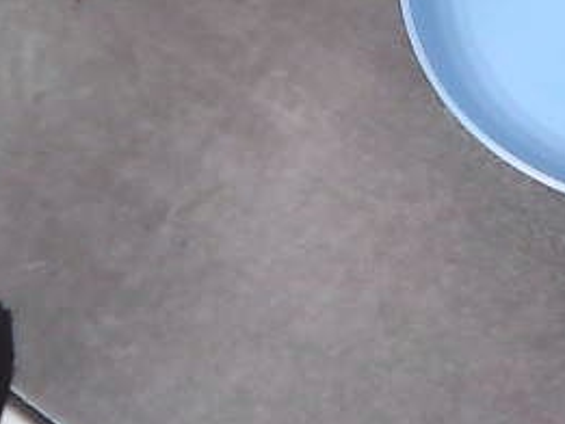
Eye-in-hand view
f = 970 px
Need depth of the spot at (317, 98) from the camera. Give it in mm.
Approximately 381 mm.
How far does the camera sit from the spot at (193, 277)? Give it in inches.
About 14.9 in from the camera.
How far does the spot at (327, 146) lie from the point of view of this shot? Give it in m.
The depth is 0.375 m.
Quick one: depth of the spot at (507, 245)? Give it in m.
The camera is 0.344 m from the spot at (507, 245).
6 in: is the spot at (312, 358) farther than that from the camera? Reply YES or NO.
YES.
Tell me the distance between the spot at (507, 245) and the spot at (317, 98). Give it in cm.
That's roughly 9.4 cm.
